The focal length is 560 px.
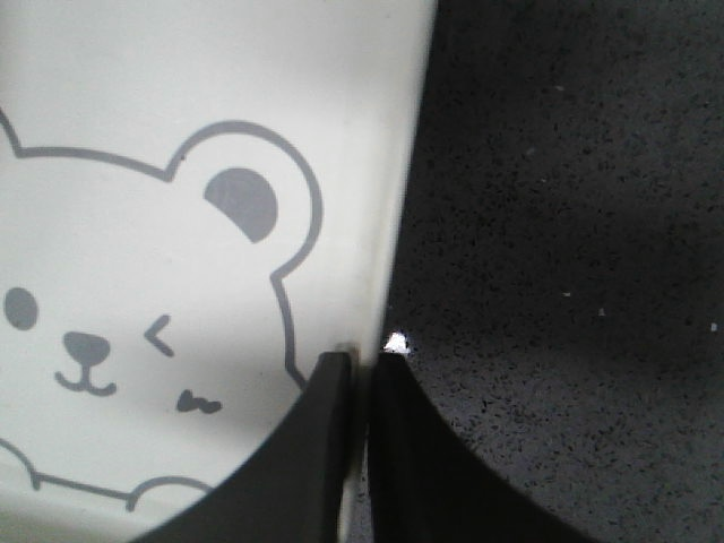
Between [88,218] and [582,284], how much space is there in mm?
162

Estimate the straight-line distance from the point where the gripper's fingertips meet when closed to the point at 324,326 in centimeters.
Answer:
1.9

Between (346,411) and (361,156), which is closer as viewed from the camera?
(346,411)

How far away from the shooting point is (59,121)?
0.131m

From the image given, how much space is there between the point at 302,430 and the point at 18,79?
0.108 m

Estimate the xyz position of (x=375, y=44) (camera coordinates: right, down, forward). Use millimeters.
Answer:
(3, -47, 126)

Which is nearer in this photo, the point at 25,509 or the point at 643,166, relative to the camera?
the point at 25,509

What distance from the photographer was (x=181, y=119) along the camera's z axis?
0.418 feet

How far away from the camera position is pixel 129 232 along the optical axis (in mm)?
134

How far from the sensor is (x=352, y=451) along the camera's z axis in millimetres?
111

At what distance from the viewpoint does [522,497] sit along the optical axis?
69mm

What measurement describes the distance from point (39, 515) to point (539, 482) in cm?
16.5

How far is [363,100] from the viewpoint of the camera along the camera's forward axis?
0.415 ft

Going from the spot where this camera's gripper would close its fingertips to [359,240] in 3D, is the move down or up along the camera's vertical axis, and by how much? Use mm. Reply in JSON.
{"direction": "up", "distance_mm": 33}

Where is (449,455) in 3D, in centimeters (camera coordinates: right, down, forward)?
(1.3, 2.8, 7.9)

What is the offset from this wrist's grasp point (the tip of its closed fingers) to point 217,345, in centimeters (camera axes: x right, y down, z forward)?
(-3.4, -0.8, 1.6)

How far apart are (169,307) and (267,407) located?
34 mm

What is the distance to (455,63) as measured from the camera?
8.00 inches

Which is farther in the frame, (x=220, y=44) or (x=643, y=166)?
(x=643, y=166)

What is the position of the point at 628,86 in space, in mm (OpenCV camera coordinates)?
(93, -58, 195)

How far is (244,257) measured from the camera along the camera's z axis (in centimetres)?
13.1

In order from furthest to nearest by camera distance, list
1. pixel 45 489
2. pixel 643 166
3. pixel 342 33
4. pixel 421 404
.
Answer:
pixel 643 166 > pixel 45 489 > pixel 342 33 > pixel 421 404

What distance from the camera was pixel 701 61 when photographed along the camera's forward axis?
191 mm

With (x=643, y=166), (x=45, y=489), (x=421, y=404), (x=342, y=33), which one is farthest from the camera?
(x=643, y=166)

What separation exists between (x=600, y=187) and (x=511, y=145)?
0.112ft

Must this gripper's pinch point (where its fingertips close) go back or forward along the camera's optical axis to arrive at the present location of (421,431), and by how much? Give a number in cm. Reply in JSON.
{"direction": "back", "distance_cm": 3.5}
